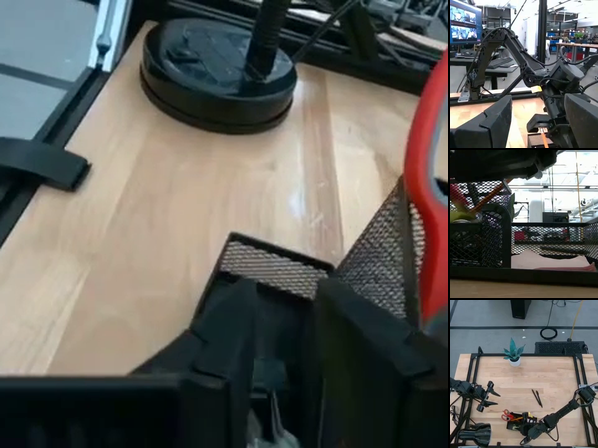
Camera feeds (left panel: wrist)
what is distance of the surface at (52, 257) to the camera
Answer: 0.204 m
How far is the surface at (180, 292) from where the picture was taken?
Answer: 0.205 m
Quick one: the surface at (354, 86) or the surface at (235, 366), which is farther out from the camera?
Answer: the surface at (354, 86)
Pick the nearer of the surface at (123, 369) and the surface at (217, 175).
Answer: the surface at (123, 369)
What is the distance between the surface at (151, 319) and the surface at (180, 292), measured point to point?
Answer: 0.021 m
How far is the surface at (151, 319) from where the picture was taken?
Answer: 0.192 m
